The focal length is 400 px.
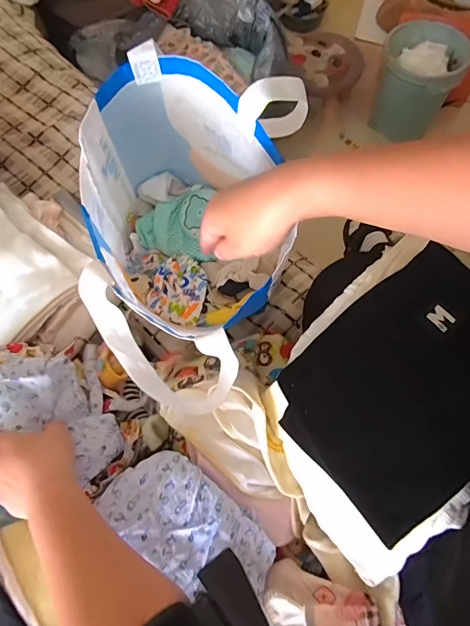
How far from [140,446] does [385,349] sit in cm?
30.1

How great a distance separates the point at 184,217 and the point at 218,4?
0.88 metres

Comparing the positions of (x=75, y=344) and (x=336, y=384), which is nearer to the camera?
(x=336, y=384)

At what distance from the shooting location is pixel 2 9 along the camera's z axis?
86.3 cm

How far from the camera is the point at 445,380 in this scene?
0.36m

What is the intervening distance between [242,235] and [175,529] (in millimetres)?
287

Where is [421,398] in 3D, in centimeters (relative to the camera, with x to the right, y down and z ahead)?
(17.1, 7.9, 36.5)

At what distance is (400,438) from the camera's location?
1.176ft

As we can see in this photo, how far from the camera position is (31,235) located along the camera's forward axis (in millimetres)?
568

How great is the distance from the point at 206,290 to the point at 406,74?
1.02 meters

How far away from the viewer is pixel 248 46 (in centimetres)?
113.0

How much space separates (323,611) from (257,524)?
9.3 cm

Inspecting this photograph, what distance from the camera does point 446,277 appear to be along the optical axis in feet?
1.25

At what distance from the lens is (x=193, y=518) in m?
0.39

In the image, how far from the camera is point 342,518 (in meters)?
0.40

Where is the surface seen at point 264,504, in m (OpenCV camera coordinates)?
(0.032, 0.205, 0.425)

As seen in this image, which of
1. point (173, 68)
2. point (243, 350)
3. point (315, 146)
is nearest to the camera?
point (173, 68)

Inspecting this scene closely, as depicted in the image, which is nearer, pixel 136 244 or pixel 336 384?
pixel 336 384

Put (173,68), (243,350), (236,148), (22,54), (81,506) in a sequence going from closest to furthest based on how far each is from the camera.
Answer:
1. (81,506)
2. (173,68)
3. (236,148)
4. (243,350)
5. (22,54)

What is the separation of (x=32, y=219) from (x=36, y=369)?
247 millimetres

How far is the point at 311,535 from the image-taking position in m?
0.42

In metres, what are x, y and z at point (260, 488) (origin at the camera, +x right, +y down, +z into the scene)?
(0.027, 0.188, 0.423)

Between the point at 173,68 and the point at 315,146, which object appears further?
the point at 315,146
